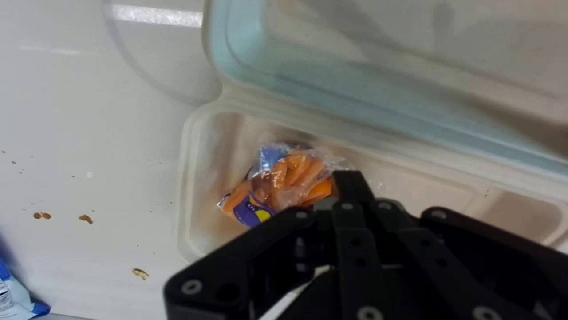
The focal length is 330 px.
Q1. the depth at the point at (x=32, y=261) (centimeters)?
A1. 37.2 centimeters.

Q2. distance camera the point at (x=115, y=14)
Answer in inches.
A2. The camera is 7.4 inches from the point at (x=115, y=14).

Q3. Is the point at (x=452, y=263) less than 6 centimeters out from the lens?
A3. No.

